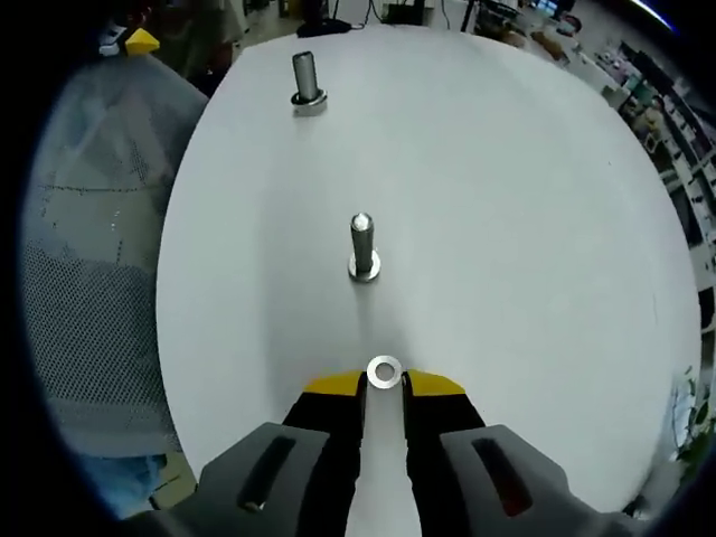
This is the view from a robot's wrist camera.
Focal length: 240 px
What is the depth value of the stud seen at column 361, row 248?
[A] 7.1 cm [B] 4.5 cm [C] 2.8 cm [D] 11.4 cm
Answer:
D
Checking: how far is the washer seen at column 385, row 373 from my camera right now?
[A] 19.3 cm [B] 9.6 cm [C] 27.4 cm [D] 13.6 cm
Answer:
D
What is the distance between the camera and the spot at pixel column 361, row 376?
[A] 5.5 cm [B] 9.7 cm
Answer:
B
Between the washer seen at column 385, row 373 and the stud seen at column 361, row 248, what's the distance?
[A] 7.9 cm [B] 25.2 cm [C] 14.1 cm
Answer:
A
Which one's nearer, the spot at pixel column 387, row 118 or the spot at pixel column 252, row 412?
[A] the spot at pixel column 252, row 412 [B] the spot at pixel column 387, row 118
Answer:
A
Give me the depth of the spot at pixel column 234, row 439.
[A] 2.2 cm [B] 3.8 cm [C] 6.6 cm [D] 11.5 cm
Answer:
D
